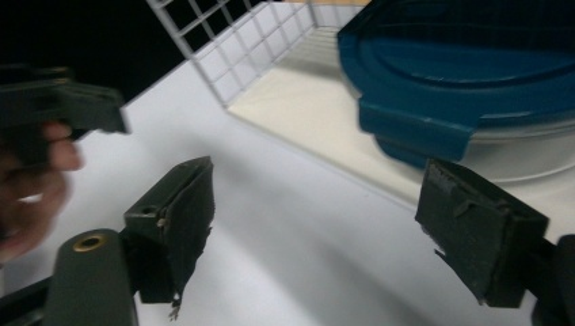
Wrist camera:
**Question:** Pick the farther one: pixel column 346, row 269 or pixel column 124, row 68. Answer in a sentence.
**Answer:** Given pixel column 346, row 269 and pixel column 124, row 68, the farther one from the lens is pixel column 124, row 68.

**Question:** Pick the farther one: pixel column 452, row 249 or pixel column 305, row 170. Answer in a sentence.
**Answer:** Given pixel column 452, row 249 and pixel column 305, row 170, the farther one from the lens is pixel column 305, row 170.

**Question:** Pick the farther one: pixel column 446, row 285 or pixel column 541, row 95. Answer in a sentence.
**Answer:** Given pixel column 446, row 285 and pixel column 541, row 95, the farther one from the lens is pixel column 446, row 285.

**Question:** What's the distance from my viewpoint to pixel column 376, row 241, in centimeters? Answer in a sentence.
**Answer:** Pixel column 376, row 241 appears at a camera distance of 17.8 cm.

**Question:** Next, the distance between pixel column 452, row 249 and pixel column 305, row 170. Use centimeters. Answer in a sentence.
**Answer:** Pixel column 452, row 249 and pixel column 305, row 170 are 15.9 cm apart.

**Question:** Let me check the distance from pixel column 346, row 269 to pixel column 541, row 95. Use centimeters. Answer in a sentence.
**Answer:** Pixel column 541, row 95 lies at a distance from pixel column 346, row 269 of about 12.5 cm.

